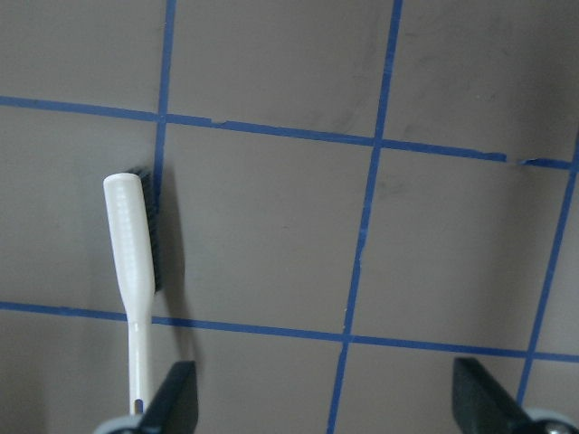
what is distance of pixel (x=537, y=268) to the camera Approx. 50.8 cm.
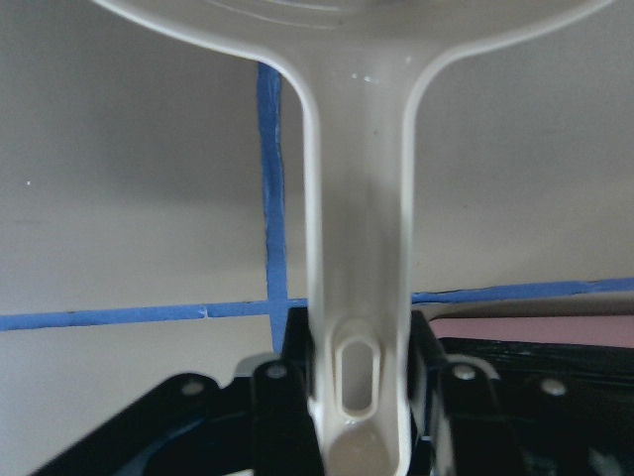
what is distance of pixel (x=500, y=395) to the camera Approx. 10.2 cm.
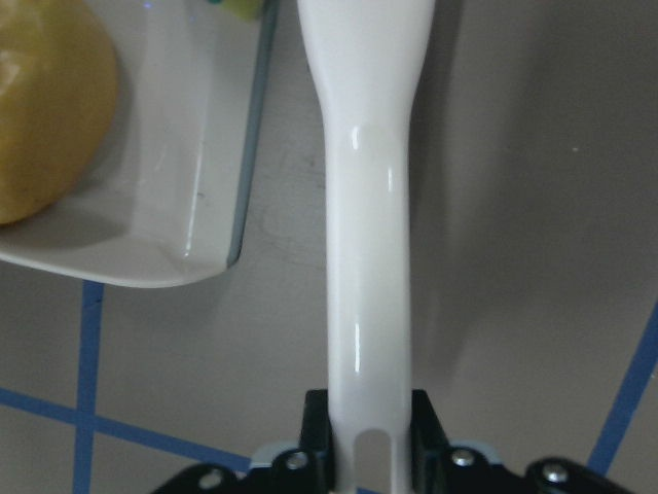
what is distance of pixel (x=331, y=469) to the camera Approx. 12.8 cm.
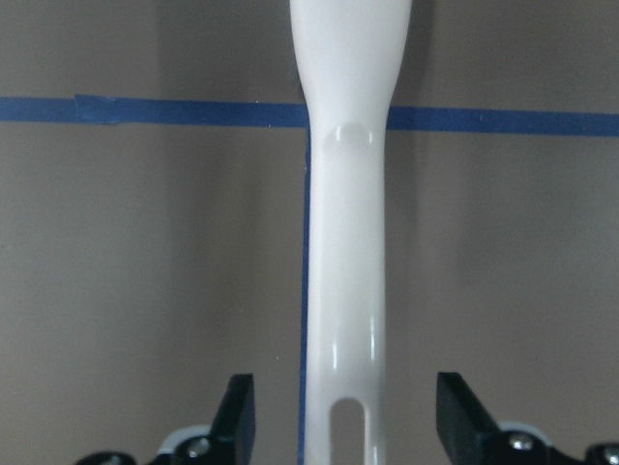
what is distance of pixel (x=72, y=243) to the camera Approx. 19.8 cm.
